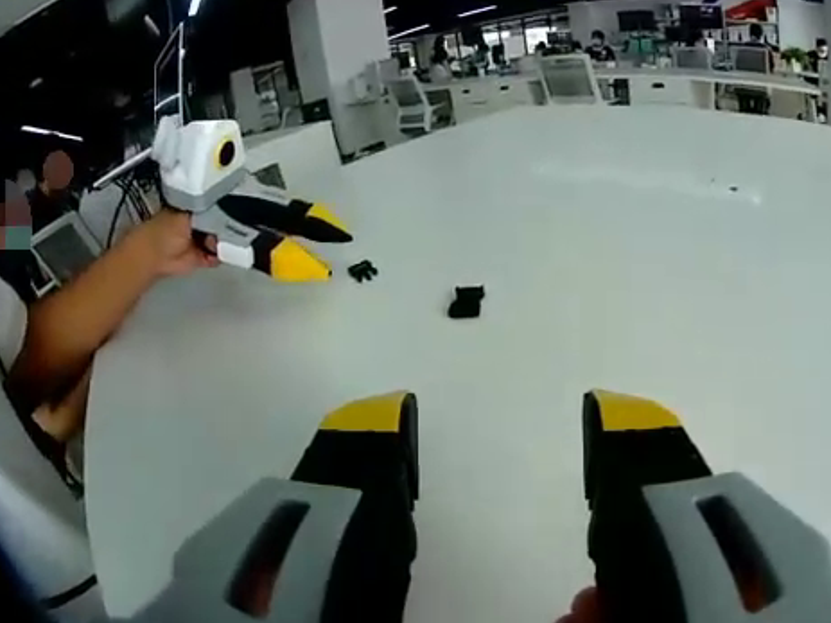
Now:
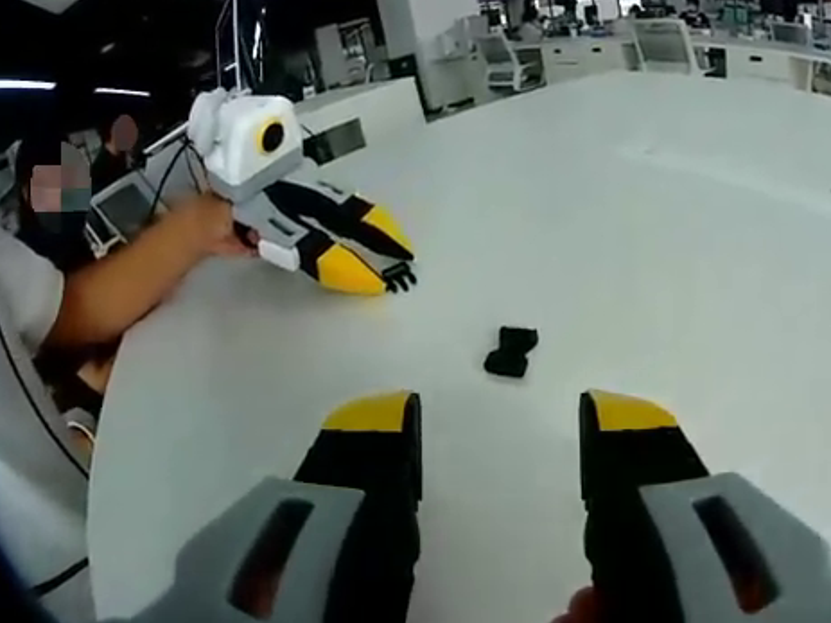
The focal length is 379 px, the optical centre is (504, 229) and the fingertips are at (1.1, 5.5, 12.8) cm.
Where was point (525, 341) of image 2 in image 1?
[476, 296]
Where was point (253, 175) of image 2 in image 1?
[212, 186]
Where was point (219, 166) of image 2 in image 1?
[182, 180]
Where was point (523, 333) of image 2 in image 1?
[473, 290]
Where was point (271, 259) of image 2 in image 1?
[229, 260]
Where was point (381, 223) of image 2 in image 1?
[323, 216]
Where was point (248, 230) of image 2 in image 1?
[206, 236]
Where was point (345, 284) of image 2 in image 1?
[296, 275]
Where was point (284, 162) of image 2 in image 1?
[235, 176]
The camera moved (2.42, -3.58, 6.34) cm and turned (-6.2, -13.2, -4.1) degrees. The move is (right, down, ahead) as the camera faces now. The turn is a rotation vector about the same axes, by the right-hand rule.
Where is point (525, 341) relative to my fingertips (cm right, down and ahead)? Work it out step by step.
Match in image 1: (476, 296)
Lens distortion: small
With the camera's turn undone = (476, 296) rotated by (6.2, 13.2, 4.1) degrees = (560, 256)
Parallax in y = 256 - 341 = -85 px
Pixels from centre = 256 - 229 = 27 px
Depth = (focal length · move down - pixels from centre · move ahead) / parallax = (379 · (-3.58) - 27 · 6.34) / (-85) = (-1356.82 - 171.18) / (-85) = -1528 / (-85) = 18.0 cm
Right of the camera ≈ 1.0 cm
Down from the camera ≈ 5.5 cm
Offset = (right, down, depth) - fingertips = (1.0, 5.5, 18.0) - (1.1, 5.5, 12.8) = (-0.1, 0.0, 5.2) cm
If I closed now, would that point be between the fingertips? no
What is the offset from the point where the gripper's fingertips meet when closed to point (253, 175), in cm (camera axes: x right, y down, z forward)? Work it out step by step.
Match in image 1: (212, 186)
Lens distortion: too large to triangulate
Depth by eye ≈ 23.1 cm
Right of the camera ≈ -18.3 cm
Down from the camera ≈ -4.0 cm
Offset = (right, down, depth) - fingertips = (-18.3, -4.0, 23.1) - (1.1, 5.5, 12.8) = (-19.4, -9.5, 10.3) cm
If I closed now, would that point be between the fingertips? no
